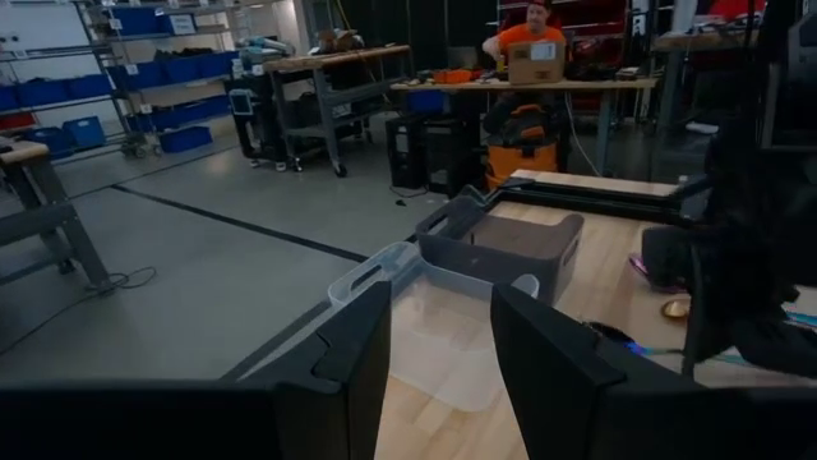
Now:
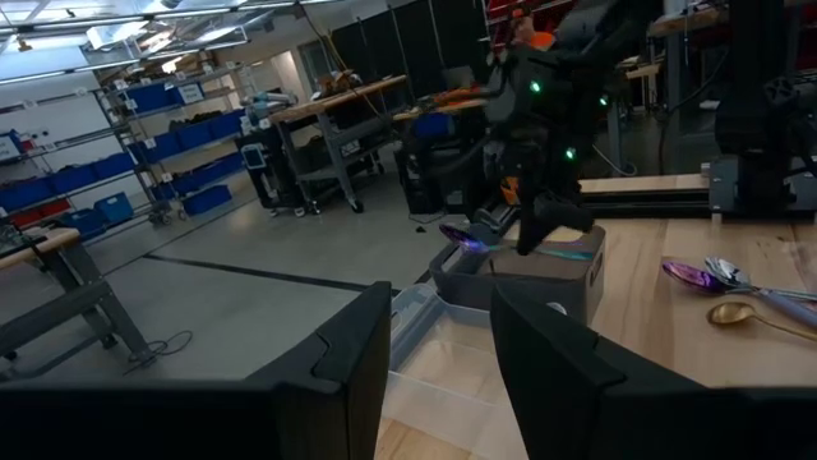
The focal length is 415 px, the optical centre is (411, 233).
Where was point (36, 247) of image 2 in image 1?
[1, 156]
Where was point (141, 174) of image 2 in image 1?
[117, 101]
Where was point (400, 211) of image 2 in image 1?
[382, 182]
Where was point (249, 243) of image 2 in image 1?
[225, 190]
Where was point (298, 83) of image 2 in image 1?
[296, 35]
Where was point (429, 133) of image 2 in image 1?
[424, 108]
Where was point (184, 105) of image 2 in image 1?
[173, 35]
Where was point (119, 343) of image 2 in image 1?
[77, 269]
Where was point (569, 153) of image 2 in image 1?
moved
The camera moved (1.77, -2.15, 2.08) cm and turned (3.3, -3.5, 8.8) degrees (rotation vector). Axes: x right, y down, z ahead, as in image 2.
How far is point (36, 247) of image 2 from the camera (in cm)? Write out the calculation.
Same point in image 1: (1, 156)
Lens distortion: small
Corrected for the turn = (1, 156) rotated by (-3.3, 3.5, -8.8) degrees = (45, 242)
Disparity in x = 45 - 36 = 9 px, too small to triangulate
Depth: about 192.6 cm
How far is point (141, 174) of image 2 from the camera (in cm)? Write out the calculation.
Same point in image 1: (117, 101)
Lens distortion: small
Corrected for the turn = (117, 101) rotated by (-3.3, 3.5, -8.8) degrees = (143, 173)
Disparity in x = 143 - 141 = 2 px, too small to triangulate
Depth: about 538.0 cm
